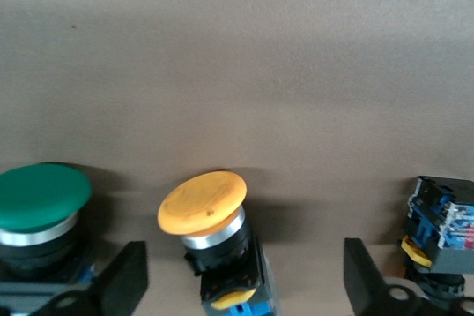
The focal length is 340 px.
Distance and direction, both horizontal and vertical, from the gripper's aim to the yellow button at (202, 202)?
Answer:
left by 17 mm; up by 30 mm
